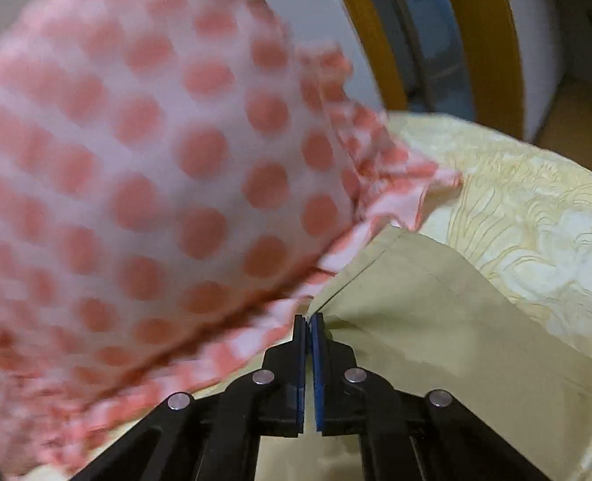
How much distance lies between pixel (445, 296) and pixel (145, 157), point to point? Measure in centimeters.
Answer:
16.5 centimeters.
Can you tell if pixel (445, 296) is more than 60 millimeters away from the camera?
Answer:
Yes.
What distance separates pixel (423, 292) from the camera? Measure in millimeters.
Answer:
131 millimeters.
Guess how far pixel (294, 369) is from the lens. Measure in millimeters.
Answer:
84 millimeters.
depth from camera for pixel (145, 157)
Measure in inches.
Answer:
4.3 inches.
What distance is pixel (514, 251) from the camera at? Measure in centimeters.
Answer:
12.5 centimeters.
